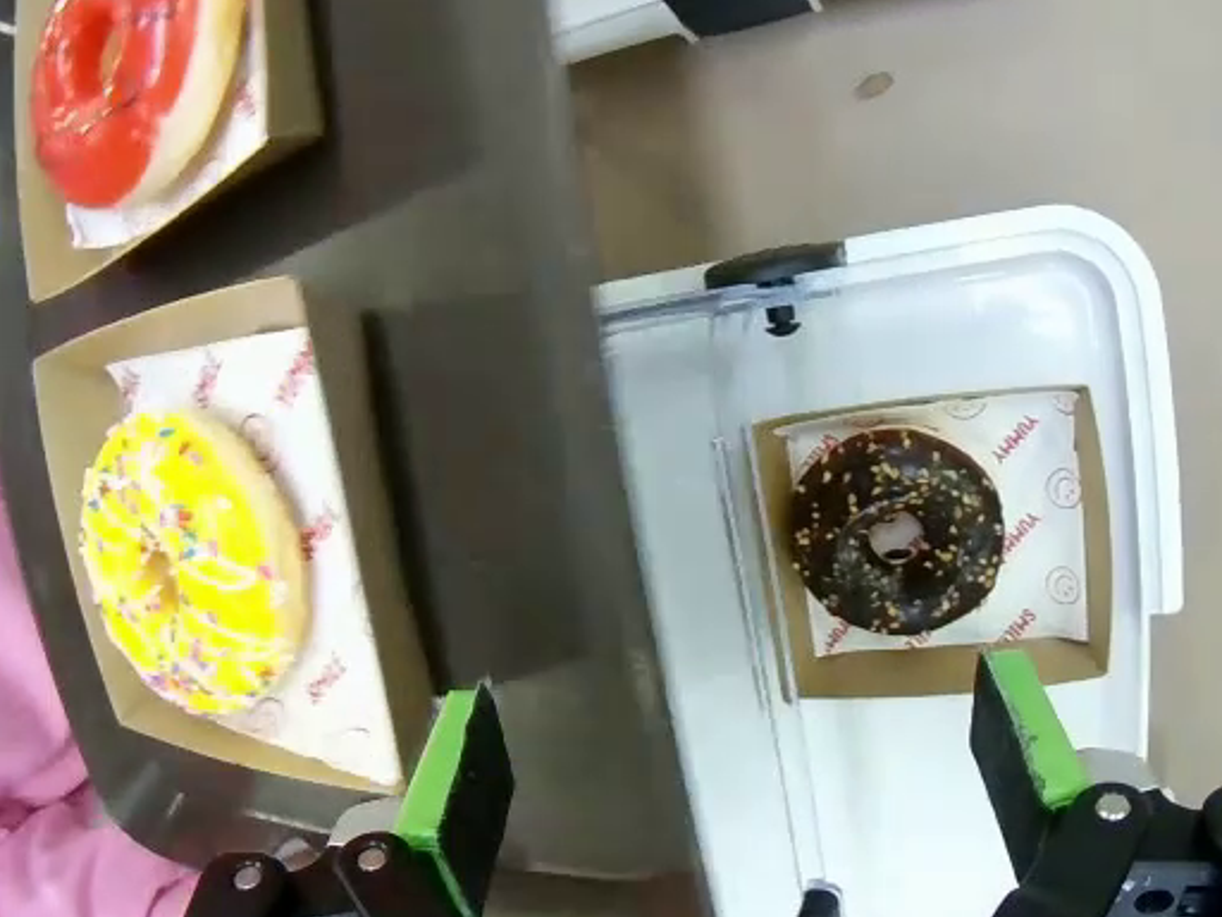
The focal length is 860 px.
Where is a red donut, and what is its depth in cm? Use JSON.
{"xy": [180, 1], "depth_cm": 17.8}
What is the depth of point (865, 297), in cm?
36.0
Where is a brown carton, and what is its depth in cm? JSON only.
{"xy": [939, 669], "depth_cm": 37.4}
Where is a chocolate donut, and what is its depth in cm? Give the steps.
Pixel: (896, 490)
Opposite edges: (791, 531), (1003, 531)
Size in pixels = 1003 - 791 = 212 px
Actual size ≈ 9.1 cm
Distance from the camera = focal length · actual size / size in pixels = 860 · 9.1 / 212 = 36.9 cm
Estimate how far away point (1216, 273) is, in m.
0.332
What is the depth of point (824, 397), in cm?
37.9
